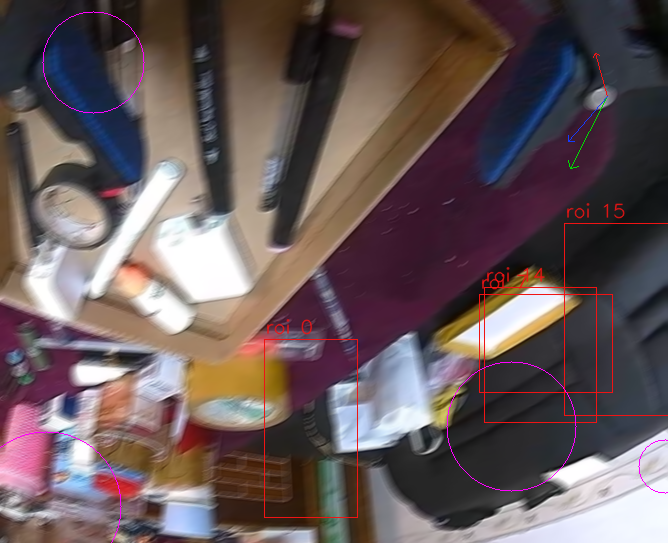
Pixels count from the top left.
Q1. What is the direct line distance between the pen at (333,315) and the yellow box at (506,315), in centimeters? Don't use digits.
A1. Seventy centimetres.

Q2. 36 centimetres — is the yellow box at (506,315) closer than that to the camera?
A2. No.

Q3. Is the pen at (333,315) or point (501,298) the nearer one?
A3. The pen at (333,315).

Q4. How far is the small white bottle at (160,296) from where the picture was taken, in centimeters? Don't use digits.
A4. Twenty-seven centimetres.

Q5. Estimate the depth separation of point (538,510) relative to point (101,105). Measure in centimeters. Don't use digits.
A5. Ninety-five centimetres.

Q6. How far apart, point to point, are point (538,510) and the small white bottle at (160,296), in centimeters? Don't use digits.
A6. One hundred thirty-eight centimetres.

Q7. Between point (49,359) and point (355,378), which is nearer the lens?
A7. Point (49,359).

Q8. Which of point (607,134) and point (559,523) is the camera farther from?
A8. Point (559,523).

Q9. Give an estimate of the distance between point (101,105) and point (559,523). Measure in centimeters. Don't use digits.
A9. One hundred forty-seven centimetres.

